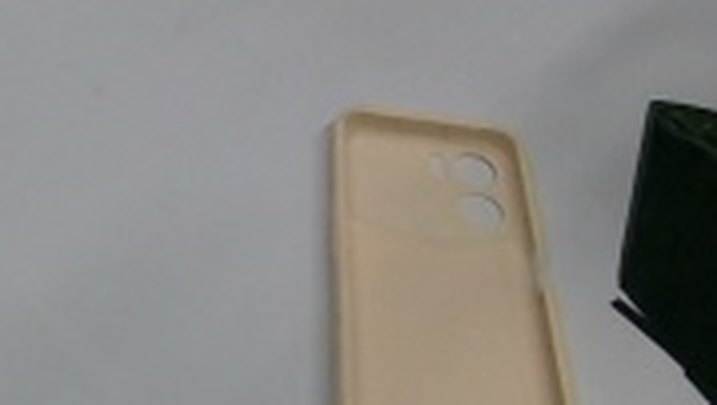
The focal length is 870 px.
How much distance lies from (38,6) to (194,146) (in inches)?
4.14

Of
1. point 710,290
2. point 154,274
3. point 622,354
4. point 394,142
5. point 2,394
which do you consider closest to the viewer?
point 710,290

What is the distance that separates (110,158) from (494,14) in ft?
0.71

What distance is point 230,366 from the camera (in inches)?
11.44

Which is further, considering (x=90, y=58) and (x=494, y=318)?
(x=90, y=58)

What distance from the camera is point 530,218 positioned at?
1.189ft

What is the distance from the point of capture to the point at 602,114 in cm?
41.7

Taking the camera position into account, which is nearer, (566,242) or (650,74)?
(566,242)

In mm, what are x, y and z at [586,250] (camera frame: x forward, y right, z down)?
(363, 89, 19)

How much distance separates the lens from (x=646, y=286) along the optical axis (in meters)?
0.10

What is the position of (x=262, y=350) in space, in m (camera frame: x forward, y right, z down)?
(0.297, -0.033, 0.050)

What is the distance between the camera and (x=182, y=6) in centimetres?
39.5

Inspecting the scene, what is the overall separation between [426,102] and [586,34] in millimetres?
112

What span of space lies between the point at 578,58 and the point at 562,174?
3.22 inches

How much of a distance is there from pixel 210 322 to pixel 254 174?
0.231 ft

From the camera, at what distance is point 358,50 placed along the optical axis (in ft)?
1.33

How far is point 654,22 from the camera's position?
0.47m

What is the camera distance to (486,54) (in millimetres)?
426

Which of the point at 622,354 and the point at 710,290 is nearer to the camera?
the point at 710,290

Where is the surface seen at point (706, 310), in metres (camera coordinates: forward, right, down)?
(0.095, 0.035, 0.011)

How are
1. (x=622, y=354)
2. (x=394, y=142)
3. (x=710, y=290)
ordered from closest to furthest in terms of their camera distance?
(x=710, y=290), (x=622, y=354), (x=394, y=142)

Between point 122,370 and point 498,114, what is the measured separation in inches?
8.17

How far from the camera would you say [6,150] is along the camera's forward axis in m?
0.32
